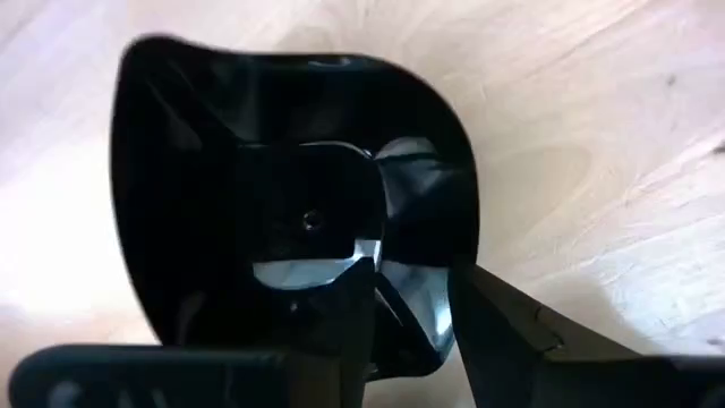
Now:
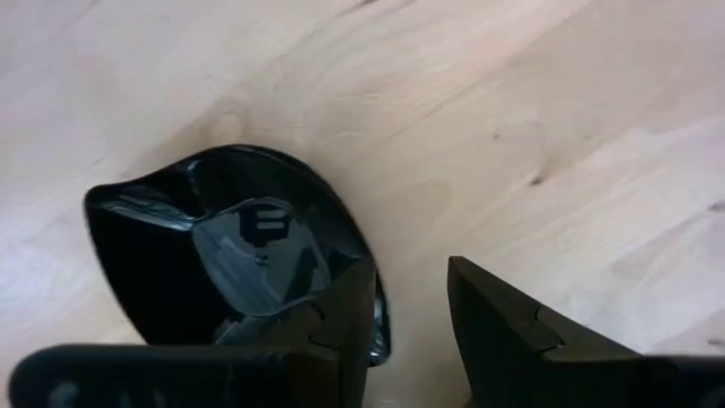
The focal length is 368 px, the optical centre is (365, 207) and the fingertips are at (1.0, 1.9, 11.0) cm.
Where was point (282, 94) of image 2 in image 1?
[376, 20]
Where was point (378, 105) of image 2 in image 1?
[505, 36]
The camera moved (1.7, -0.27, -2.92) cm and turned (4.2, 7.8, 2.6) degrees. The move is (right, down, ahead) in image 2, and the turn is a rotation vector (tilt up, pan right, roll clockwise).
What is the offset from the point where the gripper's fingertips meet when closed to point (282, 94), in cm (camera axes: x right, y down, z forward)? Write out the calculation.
Match in image 1: (376, 20)
Lens distortion: small
Corrected for the turn = (376, 20) rotated by (-4.2, -7.8, -2.6) degrees = (319, 53)
Disparity in y = 53 - 94 = -41 px
Pixels from centre = 53 - 207 = -154 px
Depth = (focal length * move down - pixels from centre * move ahead) / disparity = (368 * (-0.27) - (-154) * (-2.92)) / (-41) = (-99.36 - 449.68) / (-41) = -549.04 / (-41) = 13.4 cm
Right of the camera = (x - centre x) * depth / focal length = (282 - 365) * 13.4 / 368 = -3.0 cm
Down from the camera = (y - centre y) * depth / focal length = (94 - 207) * 13.4 / 368 = -4.1 cm
Offset = (right, down, depth) - fingertips = (-3.0, -4.1, 13.4) - (1.0, 1.9, 11.0) = (-4.0, -6.0, 2.4) cm
Would closing now pinch that exact spot? no
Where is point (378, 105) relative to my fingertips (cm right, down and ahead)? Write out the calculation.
Match in image 1: (505, 36)
Lens distortion: small
Corrected for the turn = (505, 36) rotated by (-4.2, -7.8, -2.6) degrees = (440, 69)
Disparity in x = 440 - 378 = 62 px
Pixels from centre = 440 - 365 = 75 px
Depth = (focal length * move right - pixels from centre * move ahead) / disparity = (368 * 1.7 - 75 * (-2.92)) / 62 = (625.6 - (-219)) / 62 = 844.6 / 62 = 13.6 cm
Right of the camera = (x - centre x) * depth / focal length = (378 - 365) * 13.6 / 368 = 0.5 cm
Down from the camera = (y - centre y) * depth / focal length = (105 - 207) * 13.6 / 368 = -3.8 cm
Offset = (right, down, depth) - fingertips = (0.5, -3.8, 13.6) - (1.0, 1.9, 11.0) = (-0.5, -5.7, 2.6) cm
Would closing now pinch that exact spot? no
